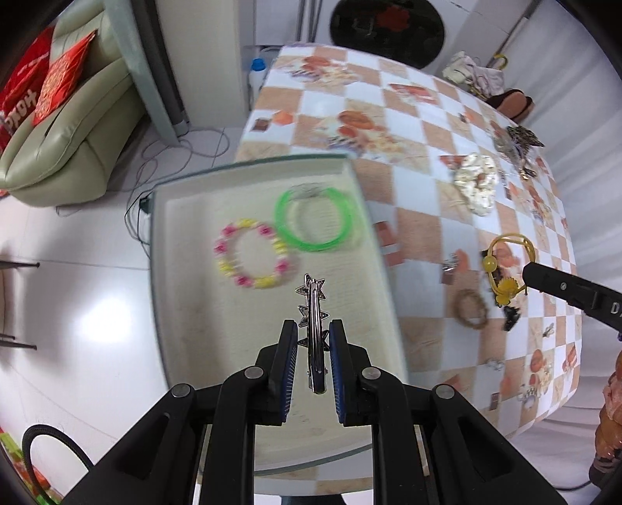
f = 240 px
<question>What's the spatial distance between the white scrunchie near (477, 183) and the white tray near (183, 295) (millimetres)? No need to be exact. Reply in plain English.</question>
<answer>Close to 412 mm.</answer>
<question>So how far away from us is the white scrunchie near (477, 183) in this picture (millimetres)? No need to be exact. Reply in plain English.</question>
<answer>284 mm from the camera.</answer>
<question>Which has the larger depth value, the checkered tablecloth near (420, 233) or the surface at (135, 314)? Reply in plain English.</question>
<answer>The surface at (135, 314) is the more distant one.</answer>
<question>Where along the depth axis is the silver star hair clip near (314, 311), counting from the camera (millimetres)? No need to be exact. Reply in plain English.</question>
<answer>I'd estimate 126 mm.</answer>
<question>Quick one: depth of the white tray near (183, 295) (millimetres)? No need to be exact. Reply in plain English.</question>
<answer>Approximately 212 mm.</answer>
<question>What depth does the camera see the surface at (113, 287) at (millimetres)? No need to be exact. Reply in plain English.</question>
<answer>About 706 mm from the camera.</answer>
